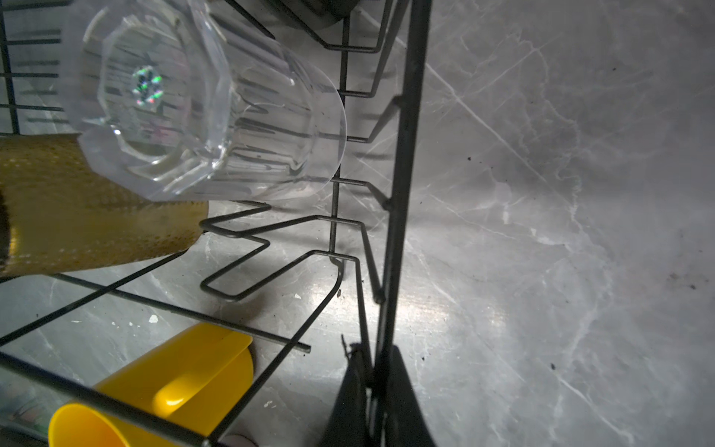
Tell me how far the end effector's fingertips are from the yellow mug at x=190, y=379. [millimeters] 132 mm.
